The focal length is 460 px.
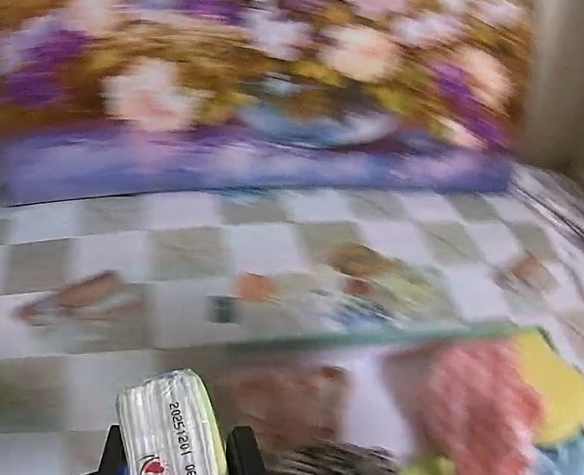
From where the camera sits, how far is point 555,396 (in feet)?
0.95

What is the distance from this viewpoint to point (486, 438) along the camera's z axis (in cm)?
26.0

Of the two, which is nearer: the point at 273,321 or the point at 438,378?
the point at 438,378

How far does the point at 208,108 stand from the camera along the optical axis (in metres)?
0.41

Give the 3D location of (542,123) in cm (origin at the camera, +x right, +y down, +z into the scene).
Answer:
(40.0, -19.1, 63.0)

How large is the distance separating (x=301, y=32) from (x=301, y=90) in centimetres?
5.8

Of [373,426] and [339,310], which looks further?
[339,310]

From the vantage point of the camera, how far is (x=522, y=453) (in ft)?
0.78

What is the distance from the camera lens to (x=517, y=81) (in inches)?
19.20

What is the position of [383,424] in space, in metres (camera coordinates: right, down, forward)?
(0.069, 0.127, 0.301)

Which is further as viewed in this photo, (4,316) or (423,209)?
(423,209)

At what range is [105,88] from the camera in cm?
37.4

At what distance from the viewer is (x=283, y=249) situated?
40.7 centimetres

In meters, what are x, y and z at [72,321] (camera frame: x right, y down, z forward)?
(-0.166, 0.061, 0.314)

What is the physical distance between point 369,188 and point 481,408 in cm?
28.0

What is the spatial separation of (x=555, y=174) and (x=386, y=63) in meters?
0.40

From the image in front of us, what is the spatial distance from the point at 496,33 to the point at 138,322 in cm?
48.6

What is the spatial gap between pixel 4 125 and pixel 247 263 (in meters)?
0.26

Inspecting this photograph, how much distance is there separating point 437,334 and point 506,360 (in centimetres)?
9.0

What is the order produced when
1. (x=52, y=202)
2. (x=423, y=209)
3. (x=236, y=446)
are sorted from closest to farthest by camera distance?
(x=236, y=446) < (x=52, y=202) < (x=423, y=209)

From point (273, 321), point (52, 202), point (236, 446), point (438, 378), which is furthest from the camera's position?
point (52, 202)

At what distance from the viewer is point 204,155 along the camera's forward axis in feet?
1.41

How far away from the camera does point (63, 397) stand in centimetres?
27.0
